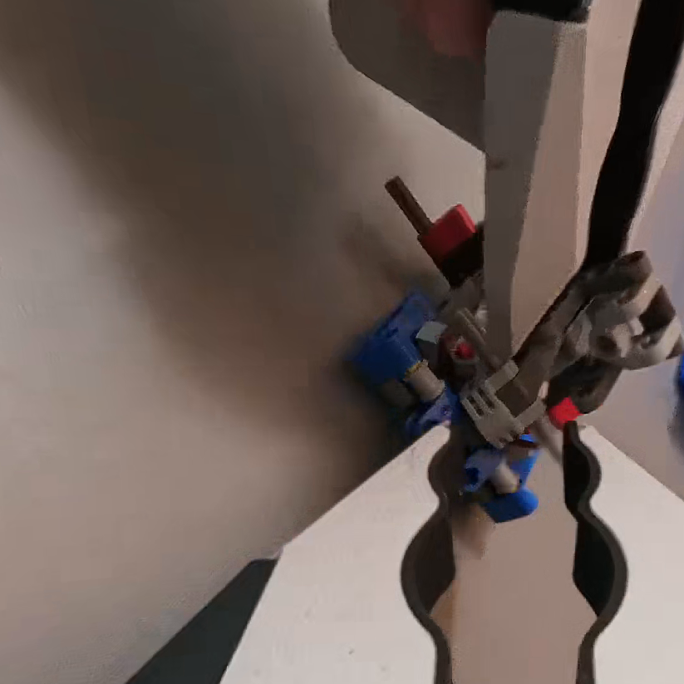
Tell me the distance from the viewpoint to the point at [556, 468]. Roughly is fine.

Close to 21 centimetres.

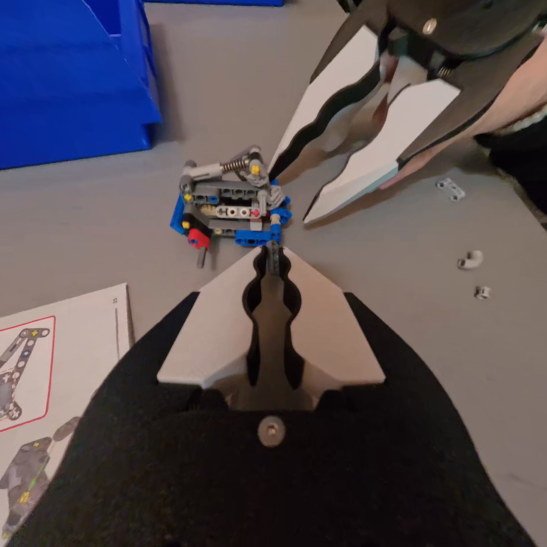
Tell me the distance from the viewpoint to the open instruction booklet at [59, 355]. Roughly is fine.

Close to 14 centimetres.

